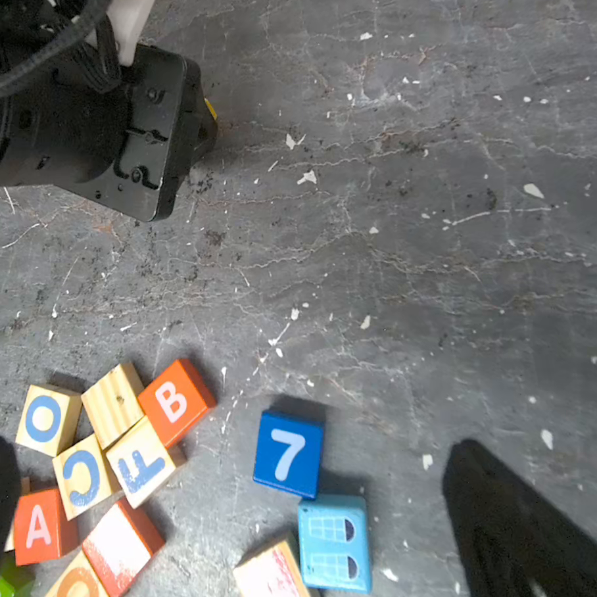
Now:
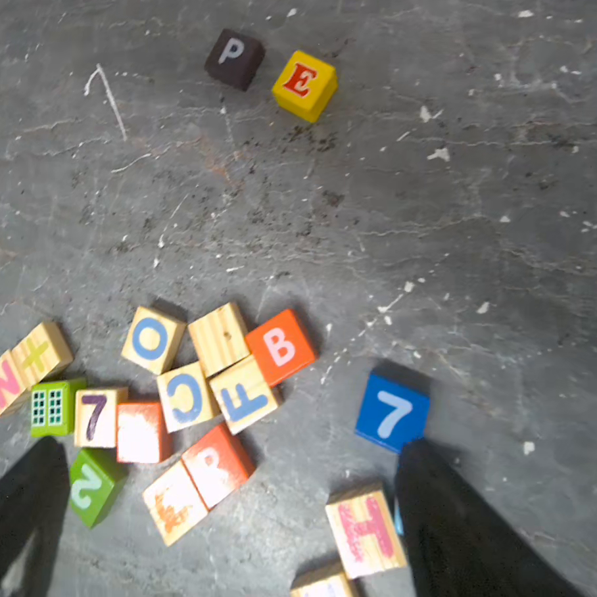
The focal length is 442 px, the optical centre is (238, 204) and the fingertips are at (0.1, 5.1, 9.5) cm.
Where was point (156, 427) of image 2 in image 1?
[55, 516]
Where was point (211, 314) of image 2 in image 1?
[103, 379]
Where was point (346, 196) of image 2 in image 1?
[227, 233]
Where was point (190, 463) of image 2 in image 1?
[91, 551]
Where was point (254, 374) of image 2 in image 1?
[150, 436]
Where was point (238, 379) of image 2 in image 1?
[134, 445]
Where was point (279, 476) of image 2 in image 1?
[189, 546]
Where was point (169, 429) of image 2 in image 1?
[69, 516]
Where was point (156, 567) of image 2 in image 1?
out of view
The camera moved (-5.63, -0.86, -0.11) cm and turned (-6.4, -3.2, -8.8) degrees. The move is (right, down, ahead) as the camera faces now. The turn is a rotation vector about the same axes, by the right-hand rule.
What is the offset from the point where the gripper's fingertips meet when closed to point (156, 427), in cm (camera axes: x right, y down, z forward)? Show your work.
Match in image 1: (55, 516)
Lens distortion: small
Corrected for the turn = (55, 516) rotated by (6.4, 3.2, 8.8) degrees = (56, 415)
Disparity in x = 56 - 156 = -100 px
Pixels from centre = 56 - 238 = -182 px
Depth = (focal length * move right - pixels from centre * move ahead) / disparity = (442 * (-5.63) - (-182) * (-0.11)) / (-100) = (-2488.46 - 20.02) / (-100) = -2508.48 / (-100) = 25.1 cm
Right of the camera ~ -4.6 cm
Down from the camera ~ 11.8 cm
Offset = (right, down, depth) - fingertips = (-4.6, 11.8, 25.1) - (0.1, 5.1, 9.5) = (-4.7, 6.7, 15.6) cm
Would closing now pinch that exact spot? no
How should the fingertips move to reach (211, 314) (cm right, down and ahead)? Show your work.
Match in image 1: (103, 379)
Lens distortion: small
Corrected for the turn = (103, 379) rotated by (6.4, 3.2, 8.8) degrees = (113, 303)
Disparity in x = 113 - 211 = -98 px
Pixels from centre = 113 - 238 = -125 px
Depth = (focal length * move right - pixels from centre * move ahead) / disparity = (442 * (-5.63) - (-125) * (-0.11)) / (-98) = (-2488.46 - 13.75) / (-98) = -2502.21 / (-98) = 25.5 cm
Right of the camera ~ -1.6 cm
Down from the camera ~ 5.9 cm
Offset = (right, down, depth) - fingertips = (-1.6, 5.9, 25.5) - (0.1, 5.1, 9.5) = (-1.7, 0.8, 16.0) cm
Would closing now pinch that exact spot? no
